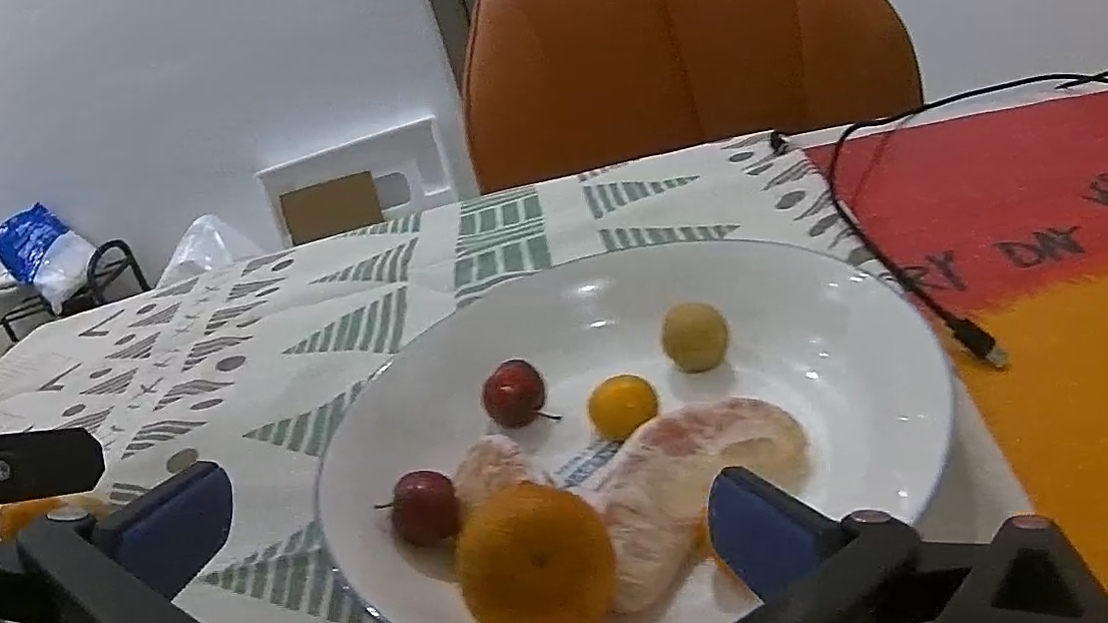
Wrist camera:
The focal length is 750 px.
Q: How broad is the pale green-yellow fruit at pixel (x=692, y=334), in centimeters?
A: Maybe 2.7 cm.
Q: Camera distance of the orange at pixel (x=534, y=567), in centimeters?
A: Estimated at 17.7 cm.
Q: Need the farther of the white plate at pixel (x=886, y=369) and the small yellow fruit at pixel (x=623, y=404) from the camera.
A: Looks like the small yellow fruit.
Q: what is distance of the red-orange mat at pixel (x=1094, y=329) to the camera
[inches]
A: 9.1 in.
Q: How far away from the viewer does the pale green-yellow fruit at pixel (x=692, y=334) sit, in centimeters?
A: About 27.9 cm from the camera.
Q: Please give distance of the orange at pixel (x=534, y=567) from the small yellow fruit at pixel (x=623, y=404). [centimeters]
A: 9.4 cm
